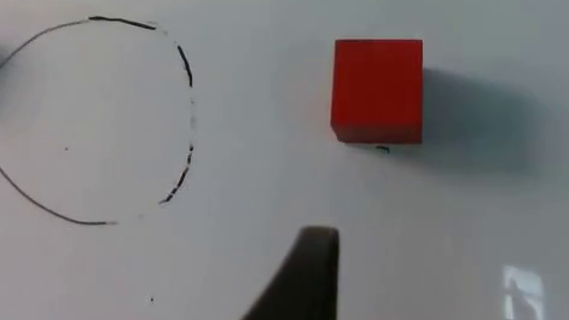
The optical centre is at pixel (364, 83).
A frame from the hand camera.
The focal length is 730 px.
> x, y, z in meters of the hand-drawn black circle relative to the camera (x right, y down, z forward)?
[-0.138, -0.036, 0.474]
